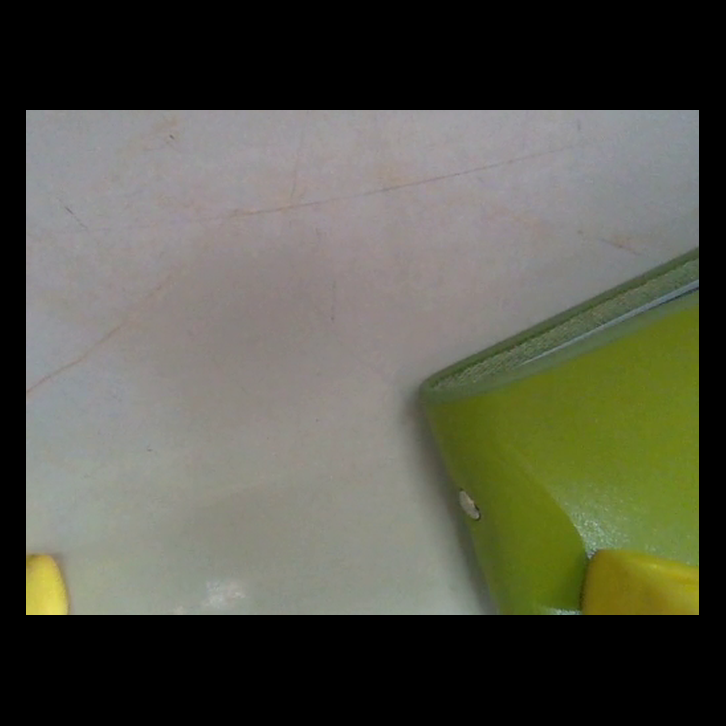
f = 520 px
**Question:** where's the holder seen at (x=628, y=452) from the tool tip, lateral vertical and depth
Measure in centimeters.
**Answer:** right 5.3 centimetres, up 2.3 centimetres, forward 0.6 centimetres

